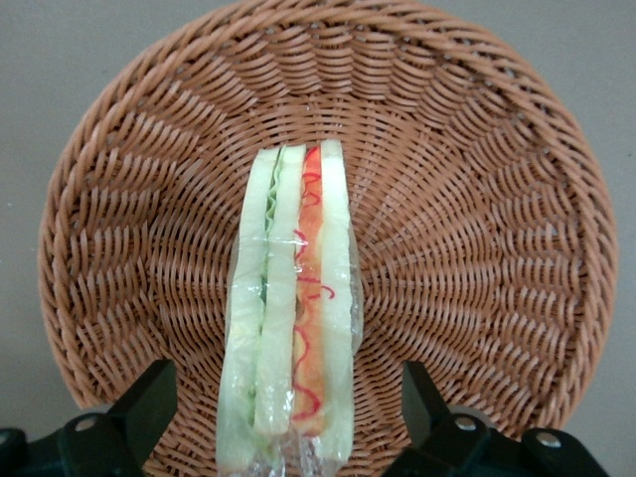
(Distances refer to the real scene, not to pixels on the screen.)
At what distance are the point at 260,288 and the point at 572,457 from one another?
11.2cm

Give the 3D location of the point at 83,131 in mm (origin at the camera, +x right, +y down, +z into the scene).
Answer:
(-111, -53, 180)

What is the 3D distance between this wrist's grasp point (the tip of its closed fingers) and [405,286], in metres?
0.102

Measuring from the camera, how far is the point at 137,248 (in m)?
0.229

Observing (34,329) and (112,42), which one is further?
(34,329)

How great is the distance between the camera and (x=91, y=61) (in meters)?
0.225

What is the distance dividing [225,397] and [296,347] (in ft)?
0.100

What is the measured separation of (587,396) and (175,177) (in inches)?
12.33

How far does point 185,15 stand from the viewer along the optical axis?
220mm

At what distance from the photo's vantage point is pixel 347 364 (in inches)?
5.73

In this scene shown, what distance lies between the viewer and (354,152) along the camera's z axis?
0.220 meters

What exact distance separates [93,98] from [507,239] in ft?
0.854

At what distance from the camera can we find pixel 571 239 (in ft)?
0.634

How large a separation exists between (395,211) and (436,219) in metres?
0.025

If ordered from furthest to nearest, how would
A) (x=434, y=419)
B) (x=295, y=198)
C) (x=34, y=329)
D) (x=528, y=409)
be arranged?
1. (x=34, y=329)
2. (x=528, y=409)
3. (x=295, y=198)
4. (x=434, y=419)

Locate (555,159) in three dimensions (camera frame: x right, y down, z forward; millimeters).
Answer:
(111, -40, 182)

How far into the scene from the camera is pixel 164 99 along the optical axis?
18.6 cm

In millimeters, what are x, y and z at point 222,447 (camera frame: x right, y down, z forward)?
(-33, 69, 129)

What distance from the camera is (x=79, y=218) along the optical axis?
0.636 ft

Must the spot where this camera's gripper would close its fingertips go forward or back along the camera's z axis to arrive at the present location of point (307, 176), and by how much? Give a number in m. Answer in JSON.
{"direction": "forward", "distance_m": 0.024}

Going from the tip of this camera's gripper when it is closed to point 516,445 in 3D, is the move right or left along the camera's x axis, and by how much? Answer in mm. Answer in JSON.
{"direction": "right", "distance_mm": 64}

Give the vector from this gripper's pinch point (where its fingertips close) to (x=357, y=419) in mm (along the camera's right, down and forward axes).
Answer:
(36, 64, 90)

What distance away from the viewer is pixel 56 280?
0.633ft

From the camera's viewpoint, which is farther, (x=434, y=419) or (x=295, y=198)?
(x=295, y=198)

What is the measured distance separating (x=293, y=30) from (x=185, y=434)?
23.5 cm

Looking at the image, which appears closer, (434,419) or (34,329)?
(434,419)

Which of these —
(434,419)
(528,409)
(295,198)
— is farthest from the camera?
(528,409)
